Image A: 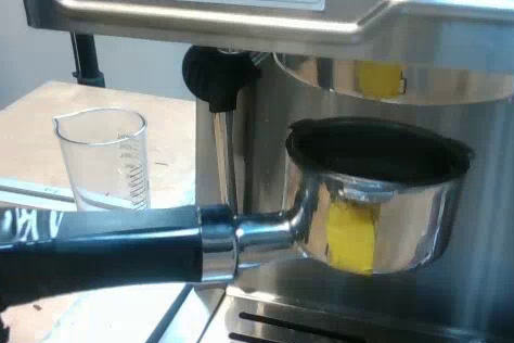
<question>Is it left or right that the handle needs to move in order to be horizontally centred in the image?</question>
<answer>right</answer>
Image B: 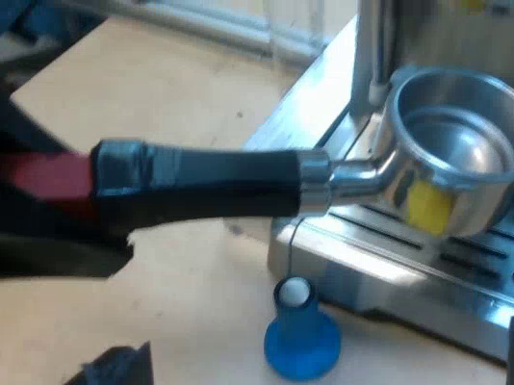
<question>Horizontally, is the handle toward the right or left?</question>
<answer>left</answer>
